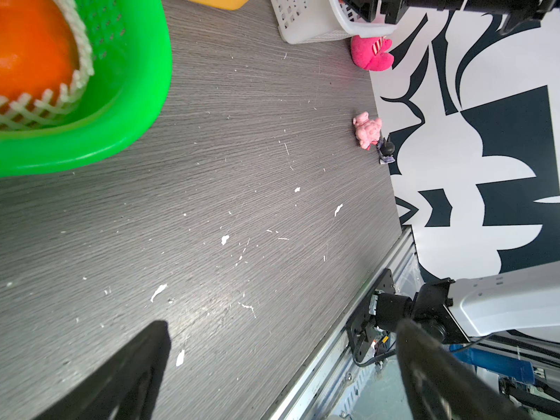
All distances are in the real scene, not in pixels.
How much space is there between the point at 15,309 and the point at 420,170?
0.750 m

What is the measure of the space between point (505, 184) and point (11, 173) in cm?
75.8

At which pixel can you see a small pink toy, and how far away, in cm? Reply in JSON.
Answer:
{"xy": [366, 129], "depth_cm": 47.1}

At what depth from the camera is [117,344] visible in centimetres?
17.7

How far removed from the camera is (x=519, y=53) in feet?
1.515

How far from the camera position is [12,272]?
0.464 feet

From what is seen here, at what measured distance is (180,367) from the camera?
209 millimetres

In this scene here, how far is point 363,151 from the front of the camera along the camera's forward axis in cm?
51.7

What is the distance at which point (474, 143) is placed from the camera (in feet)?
1.799

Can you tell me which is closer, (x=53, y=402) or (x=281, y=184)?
(x=53, y=402)

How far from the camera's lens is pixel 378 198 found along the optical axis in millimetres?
557

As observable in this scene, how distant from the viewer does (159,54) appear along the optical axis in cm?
11.8

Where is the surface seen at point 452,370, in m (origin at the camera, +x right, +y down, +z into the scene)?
(0.050, 0.043, 0.070)

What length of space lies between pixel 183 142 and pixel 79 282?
0.438 ft

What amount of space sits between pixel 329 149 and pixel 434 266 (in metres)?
0.514

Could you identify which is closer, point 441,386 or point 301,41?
point 441,386

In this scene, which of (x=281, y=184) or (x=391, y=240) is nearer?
(x=281, y=184)

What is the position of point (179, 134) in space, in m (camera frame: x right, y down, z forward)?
(-0.097, -0.068, 0.223)
